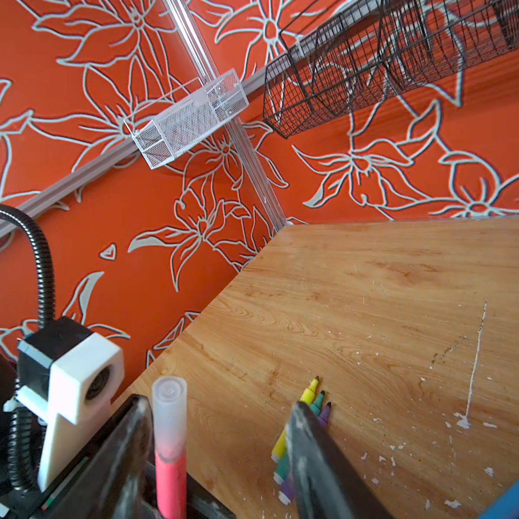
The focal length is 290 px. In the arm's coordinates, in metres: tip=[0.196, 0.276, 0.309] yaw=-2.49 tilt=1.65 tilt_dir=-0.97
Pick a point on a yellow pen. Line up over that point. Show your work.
Yellow pen: at (308, 390)
Where the gripper would land: below the picture
Offset right in the picture ≈ -0.010 m
Offset up in the picture ≈ 0.248 m
Picture right, in the arm's axes = (cos(yaw), sin(yaw)) = (cos(-2.49), sin(-2.49)) = (-0.795, -0.606)
Picture up, in the arm's axes = (-sin(yaw), cos(yaw)) = (0.606, -0.795)
Move = offset right * picture right + offset up * picture up = -0.010 * (-0.795, -0.606) + 0.248 * (0.606, -0.795) = (0.158, -0.191) m
Goal = tip + move = (0.196, 0.276) + (0.158, -0.191) = (0.354, 0.085) m
Distance to move = sqrt(0.158^2 + (-0.191)^2) = 0.248 m
Lined up before the move (within 0.02 m)? 0.248 >= 0.02, so no
